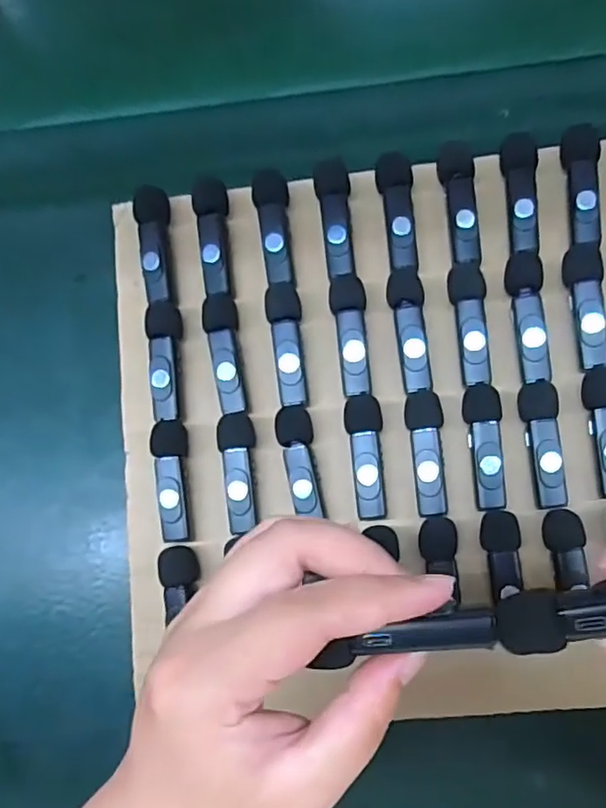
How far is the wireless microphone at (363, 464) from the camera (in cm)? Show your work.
Opposite edges: (362, 393), (367, 520)
Physical size parallel to the image plane ≈ 6.6 cm
Apparent size = √((367 - 362)² + (520 - 393)²) = 127 px
Focal length ≈ 590 px
Distance from the camera = focal length · physical size / apparent size = 590 · 6.6 / 127 = 30.7 cm
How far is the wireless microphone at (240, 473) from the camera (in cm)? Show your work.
Opposite edges: (232, 413), (246, 533)
Physical size parallel to the image plane ≈ 6.4 cm
Apparent size = √((246 - 232)² + (533 - 413)²) = 121 px
Distance from the camera = focal length · physical size / apparent size = 590 · 6.4 / 121 = 31.2 cm
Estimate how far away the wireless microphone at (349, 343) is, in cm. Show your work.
Opposite edges: (343, 275), (361, 394)
Physical size parallel to the image plane ≈ 6.4 cm
Apparent size = √((361 - 343)² + (394 - 275)²) = 120 px
Distance from the camera = focal length · physical size / apparent size = 590 · 6.4 / 120 = 31.5 cm
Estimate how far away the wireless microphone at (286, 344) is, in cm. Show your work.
Opposite edges: (280, 282), (291, 406)
Physical size parallel to the image plane ≈ 6.7 cm
Apparent size = √((291 - 280)² + (406 - 282)²) = 124 px
Distance from the camera = focal length · physical size / apparent size = 590 · 6.7 / 124 = 31.9 cm
